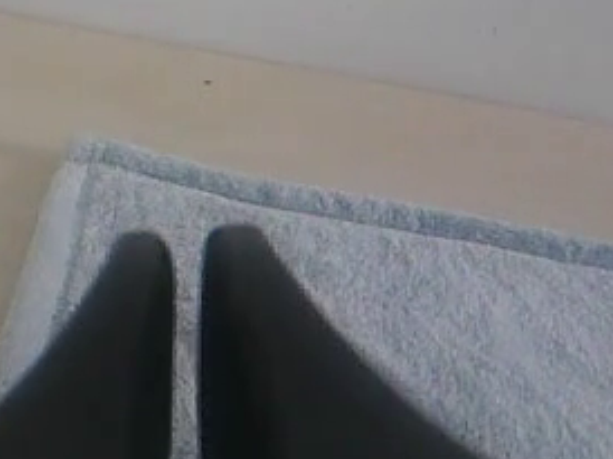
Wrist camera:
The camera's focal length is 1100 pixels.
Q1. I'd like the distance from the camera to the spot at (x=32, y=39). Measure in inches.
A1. 25.8

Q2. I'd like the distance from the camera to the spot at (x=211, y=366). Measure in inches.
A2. 4.2

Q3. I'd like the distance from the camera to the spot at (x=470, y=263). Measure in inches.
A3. 21.1

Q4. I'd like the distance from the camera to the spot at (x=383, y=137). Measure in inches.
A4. 25.0

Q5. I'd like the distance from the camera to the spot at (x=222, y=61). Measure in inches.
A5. 26.8

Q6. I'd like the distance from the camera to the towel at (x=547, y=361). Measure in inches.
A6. 19.2

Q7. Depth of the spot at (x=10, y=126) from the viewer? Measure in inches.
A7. 22.1

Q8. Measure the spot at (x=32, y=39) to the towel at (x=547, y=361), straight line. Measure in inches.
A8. 14.0

